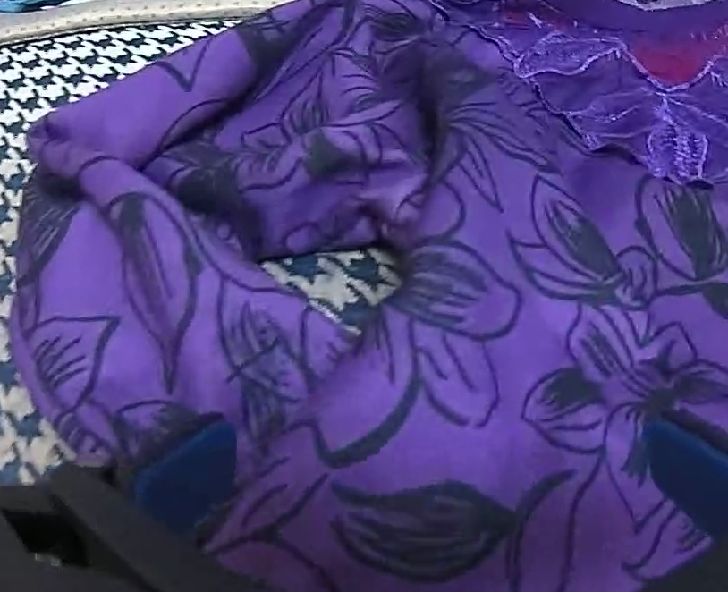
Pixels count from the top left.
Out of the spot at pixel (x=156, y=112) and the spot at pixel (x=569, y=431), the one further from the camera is the spot at pixel (x=156, y=112).
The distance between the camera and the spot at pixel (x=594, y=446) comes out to 19.9 centimeters.
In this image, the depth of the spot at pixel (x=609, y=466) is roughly 19.6 centimeters.
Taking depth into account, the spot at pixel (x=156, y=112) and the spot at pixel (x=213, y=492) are 18.5 centimeters apart.
